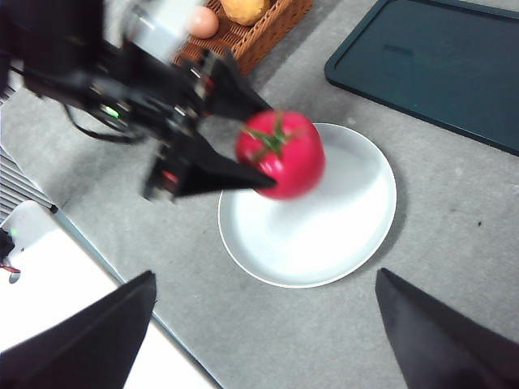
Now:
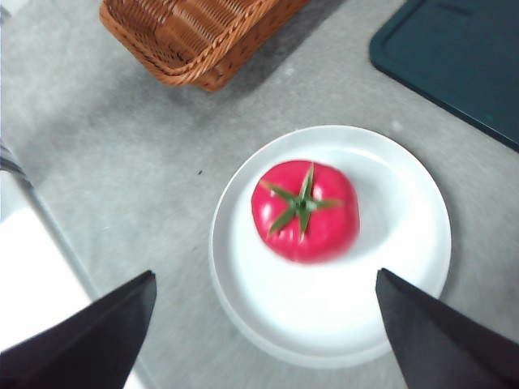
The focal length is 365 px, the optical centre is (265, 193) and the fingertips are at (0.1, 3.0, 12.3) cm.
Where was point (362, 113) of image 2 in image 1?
[324, 115]
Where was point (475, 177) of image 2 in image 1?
[410, 147]
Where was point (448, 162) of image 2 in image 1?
[390, 140]
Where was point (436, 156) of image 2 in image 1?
[381, 136]
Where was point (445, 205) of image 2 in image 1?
[390, 165]
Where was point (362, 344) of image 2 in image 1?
[343, 268]
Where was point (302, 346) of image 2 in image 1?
[300, 280]
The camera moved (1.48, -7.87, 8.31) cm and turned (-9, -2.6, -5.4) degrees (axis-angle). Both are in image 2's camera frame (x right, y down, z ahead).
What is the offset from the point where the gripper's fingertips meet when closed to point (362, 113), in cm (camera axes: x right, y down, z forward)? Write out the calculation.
Same point in image 1: (324, 115)
Lens distortion: small
With the camera's turn undone = (324, 115) rotated by (9, 2.6, 5.4) degrees = (355, 59)
Disparity in y = 59 - 113 = -54 px
Pixels from centre = 59 - 193 = -134 px
Depth = (focal length * move down - pixels from centre * move ahead) / disparity = (365 * (-7.87) - (-134) * 8.31) / (-54) = (-2872.55 - (-1113.54)) / (-54) = -1759.01 / (-54) = 32.6 cm
Right of the camera = (x - centre x) * depth / focal length = (362 - 265) * 32.6 / 365 = 8.7 cm
Down from the camera = (y - centre y) * depth / focal length = (113 - 193) * 32.6 / 365 = -7.1 cm
Offset = (right, down, depth) - fingertips = (8.7, -7.1, 32.6) - (0.1, 3.0, 12.3) = (8.6, -10.1, 20.3) cm
Between the fingers? no
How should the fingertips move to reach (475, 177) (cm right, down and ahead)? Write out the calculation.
Same point in image 1: (410, 147)
Lens distortion: small
With the camera's turn undone = (410, 147) rotated by (9, 2.6, 5.4) degrees = (441, 101)
Disparity in y = 101 - 177 = -76 px
Pixels from centre = 101 - 193 = -92 px
Depth = (focal length * move down - pixels from centre * move ahead) / disparity = (365 * (-7.87) - (-92) * 8.31) / (-76) = (-2872.55 - (-764.52)) / (-76) = -2108.03 / (-76) = 27.7 cm
Right of the camera: about 15.8 cm
Down from the camera: about -1.2 cm
Offset = (right, down, depth) - fingertips = (15.8, -1.2, 27.7) - (0.1, 3.0, 12.3) = (15.7, -4.2, 15.4) cm
Between the fingers? no
